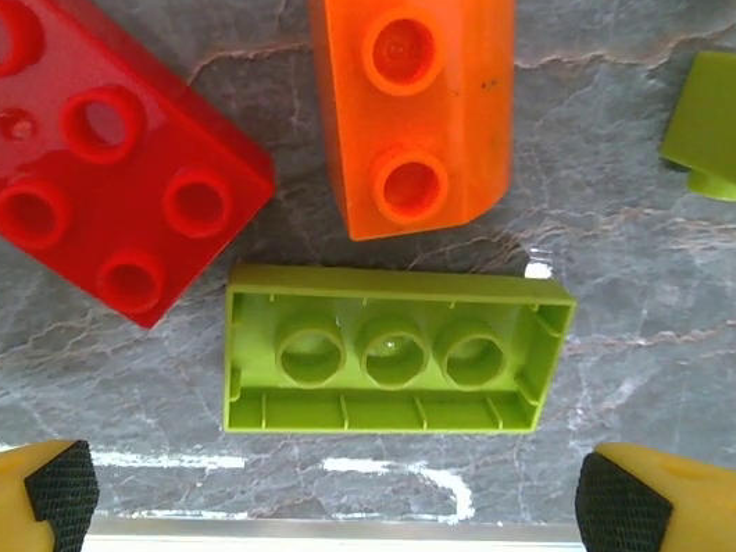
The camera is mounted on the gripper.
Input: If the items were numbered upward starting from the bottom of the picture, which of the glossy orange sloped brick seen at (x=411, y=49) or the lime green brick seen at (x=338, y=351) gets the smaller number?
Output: the lime green brick
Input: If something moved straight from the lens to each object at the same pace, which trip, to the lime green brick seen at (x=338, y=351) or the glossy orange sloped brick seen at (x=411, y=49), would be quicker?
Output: the glossy orange sloped brick
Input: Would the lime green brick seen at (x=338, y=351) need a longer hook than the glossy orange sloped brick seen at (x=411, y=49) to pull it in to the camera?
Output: yes
